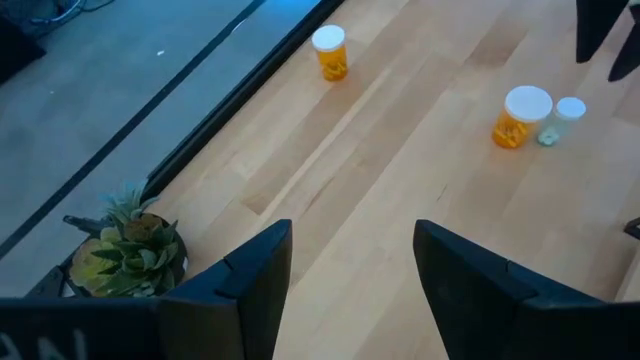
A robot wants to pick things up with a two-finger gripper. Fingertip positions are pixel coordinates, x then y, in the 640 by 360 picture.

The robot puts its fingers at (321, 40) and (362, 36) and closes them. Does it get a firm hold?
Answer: No

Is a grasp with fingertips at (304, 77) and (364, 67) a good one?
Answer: No

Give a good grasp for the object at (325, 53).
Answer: [[309, 59], [353, 48]]

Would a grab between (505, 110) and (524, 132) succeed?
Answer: No

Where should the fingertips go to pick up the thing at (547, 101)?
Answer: [[484, 116], [554, 124]]

